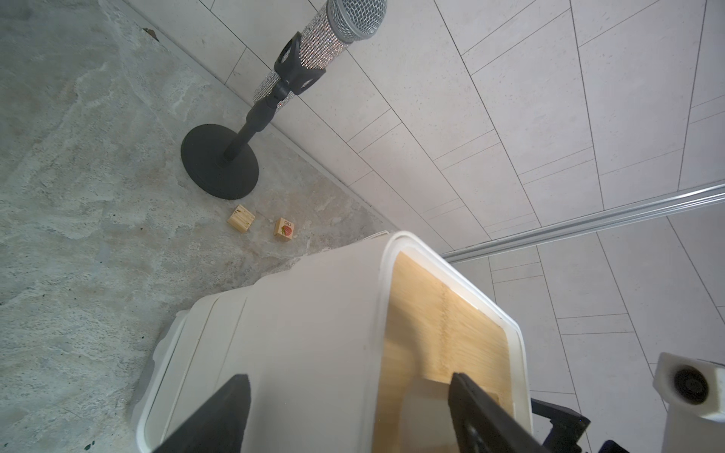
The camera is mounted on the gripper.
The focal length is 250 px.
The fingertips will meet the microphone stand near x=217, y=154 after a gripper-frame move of 203 millimetres left, 20 millimetres up and 333 millimetres forward.
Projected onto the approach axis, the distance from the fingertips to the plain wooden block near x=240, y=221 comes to 291 millimetres.
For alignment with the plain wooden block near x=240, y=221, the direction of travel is left.
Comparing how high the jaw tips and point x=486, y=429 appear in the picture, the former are higher.
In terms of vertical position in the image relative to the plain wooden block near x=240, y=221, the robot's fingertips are further down.
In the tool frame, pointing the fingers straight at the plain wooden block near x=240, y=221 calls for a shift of 169 millimetres left and 64 millimetres down.
